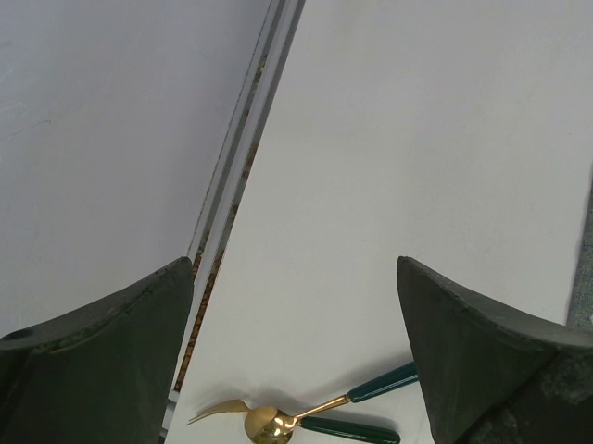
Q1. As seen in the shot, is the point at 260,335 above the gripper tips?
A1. no

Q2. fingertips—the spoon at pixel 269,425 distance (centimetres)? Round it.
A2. 24

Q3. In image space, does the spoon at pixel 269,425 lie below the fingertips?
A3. yes

